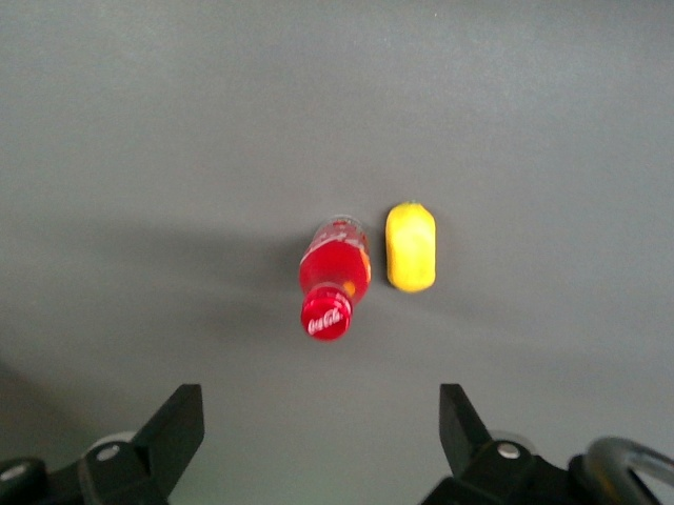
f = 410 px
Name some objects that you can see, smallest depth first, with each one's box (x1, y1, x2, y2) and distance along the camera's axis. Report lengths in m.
- red Coca-Cola bottle: [299, 216, 371, 340]; 0.262 m
- yellow capsule-shaped object: [385, 202, 436, 292]; 0.349 m

